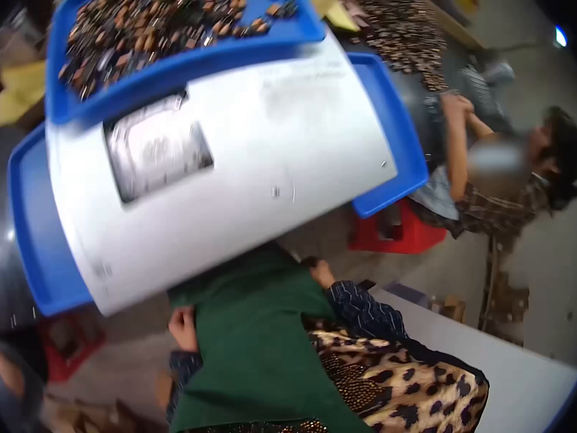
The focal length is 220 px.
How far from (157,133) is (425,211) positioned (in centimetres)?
81.2

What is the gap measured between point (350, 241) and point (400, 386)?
1.139m

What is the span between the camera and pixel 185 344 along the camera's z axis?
34.0cm

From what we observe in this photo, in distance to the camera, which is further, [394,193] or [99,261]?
[394,193]

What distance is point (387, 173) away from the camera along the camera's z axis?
0.257m

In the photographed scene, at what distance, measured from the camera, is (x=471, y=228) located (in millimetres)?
558

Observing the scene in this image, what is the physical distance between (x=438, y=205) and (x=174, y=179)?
29.99 inches

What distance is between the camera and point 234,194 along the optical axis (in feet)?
0.646

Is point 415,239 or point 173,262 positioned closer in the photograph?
point 173,262

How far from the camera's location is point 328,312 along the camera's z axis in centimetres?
36.9

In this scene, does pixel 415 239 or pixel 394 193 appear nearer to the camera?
pixel 394 193

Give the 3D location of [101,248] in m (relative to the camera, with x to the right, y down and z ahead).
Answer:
(-0.175, 0.029, 0.149)

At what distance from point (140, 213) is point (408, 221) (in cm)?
89.7

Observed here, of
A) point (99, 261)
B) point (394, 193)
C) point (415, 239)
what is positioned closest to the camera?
point (99, 261)

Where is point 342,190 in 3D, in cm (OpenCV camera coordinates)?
(5.9, -2.8, 23.3)

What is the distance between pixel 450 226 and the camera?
2.014 ft

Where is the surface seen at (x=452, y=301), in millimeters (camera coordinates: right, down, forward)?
(1423, 705, 1396)

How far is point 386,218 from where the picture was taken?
162.6cm

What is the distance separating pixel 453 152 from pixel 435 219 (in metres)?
0.288

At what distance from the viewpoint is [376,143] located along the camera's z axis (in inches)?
9.88

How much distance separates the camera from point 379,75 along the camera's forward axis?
0.409 meters

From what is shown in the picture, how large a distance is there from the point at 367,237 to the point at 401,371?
35.90 inches

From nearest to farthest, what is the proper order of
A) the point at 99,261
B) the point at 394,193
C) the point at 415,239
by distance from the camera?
1. the point at 99,261
2. the point at 394,193
3. the point at 415,239
